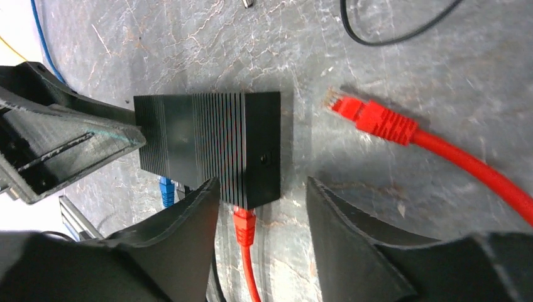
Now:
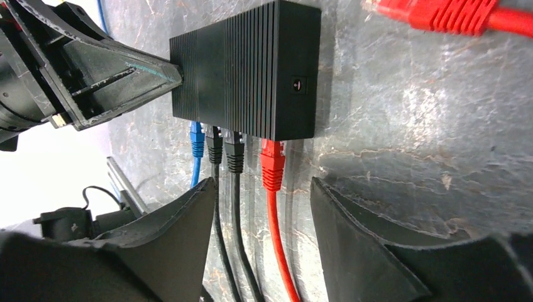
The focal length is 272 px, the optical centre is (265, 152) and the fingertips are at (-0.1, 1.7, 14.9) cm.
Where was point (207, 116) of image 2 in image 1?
[178, 171]
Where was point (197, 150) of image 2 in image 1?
[167, 201]
